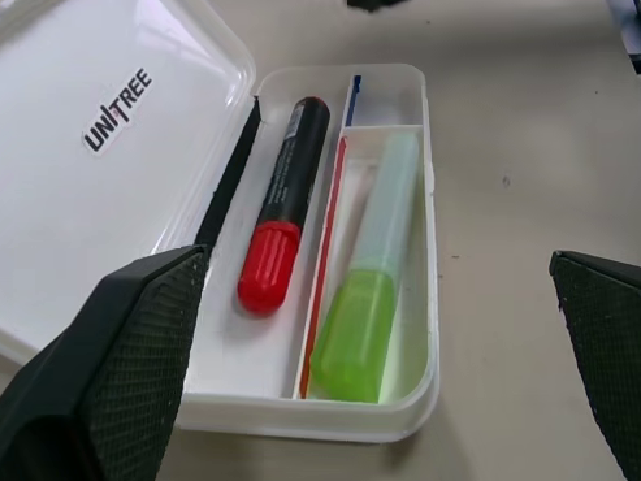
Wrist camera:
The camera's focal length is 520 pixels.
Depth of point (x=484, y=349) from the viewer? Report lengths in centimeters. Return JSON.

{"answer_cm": 16.4}

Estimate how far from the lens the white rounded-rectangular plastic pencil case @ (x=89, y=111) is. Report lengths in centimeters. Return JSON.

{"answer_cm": 18.3}

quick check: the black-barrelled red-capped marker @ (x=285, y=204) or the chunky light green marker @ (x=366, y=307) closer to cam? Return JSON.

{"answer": "chunky light green marker"}

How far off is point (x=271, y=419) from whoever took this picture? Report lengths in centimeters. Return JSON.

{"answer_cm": 14.5}

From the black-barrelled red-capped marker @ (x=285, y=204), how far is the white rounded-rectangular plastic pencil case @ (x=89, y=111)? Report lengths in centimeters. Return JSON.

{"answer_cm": 7.8}

